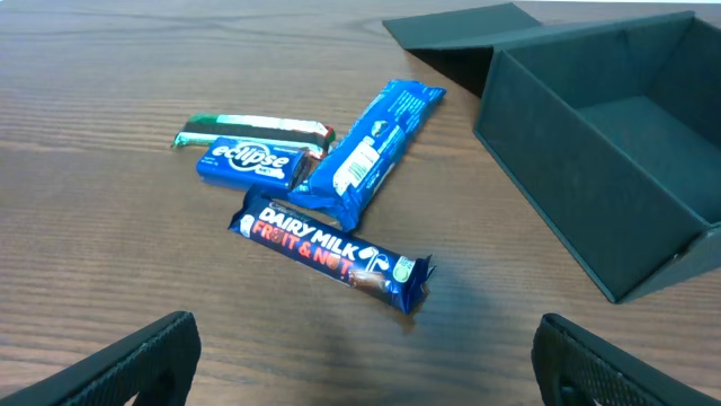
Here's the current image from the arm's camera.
Determine the left-right offset of the container located at (614, 148) from the fingertips. Use cm.
Centering the tool tip on the container located at (614, 148) calls for a sideways translation of 14.1 cm right.

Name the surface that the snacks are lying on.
A wooden tabletop

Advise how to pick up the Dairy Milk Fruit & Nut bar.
Grip it gently across its narrow middle so the chocolate doesn't snap.

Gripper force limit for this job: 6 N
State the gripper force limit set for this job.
6 N

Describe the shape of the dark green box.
It is a rectangular box with an open top.

